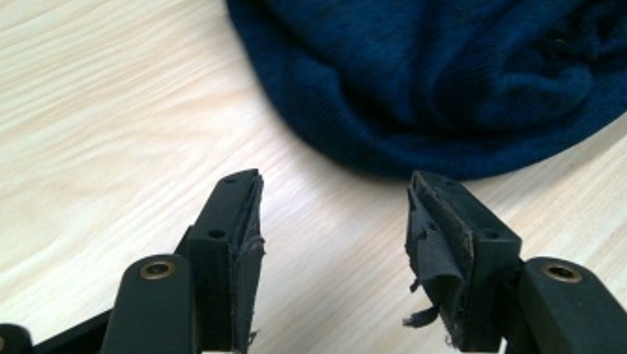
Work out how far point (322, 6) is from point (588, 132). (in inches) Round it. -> Approximately 5 inches.
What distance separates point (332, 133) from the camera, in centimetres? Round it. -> It's about 16 centimetres away.
